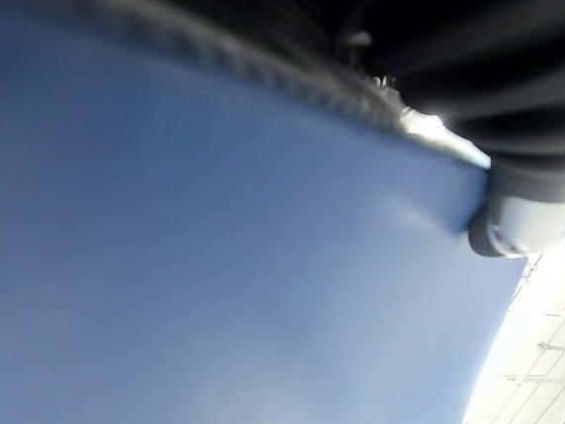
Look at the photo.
(1) At what distance from the camera does the spot at pixel (335,340) appear (cm)? Answer in JSON.
Solution: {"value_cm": 8.8}
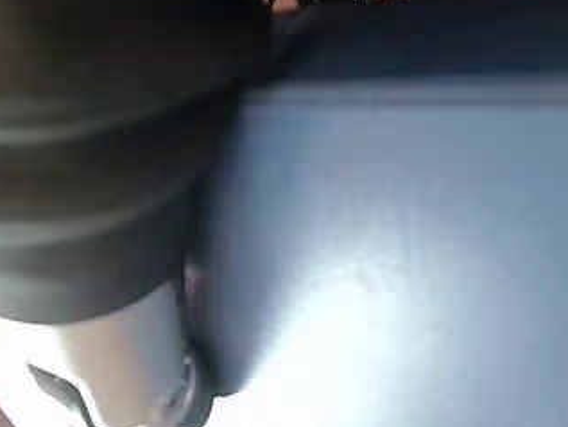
(2) At what distance from the camera does the spot at pixel (95,415) appear (cm)? Answer in JSON.
Solution: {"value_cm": 8.6}
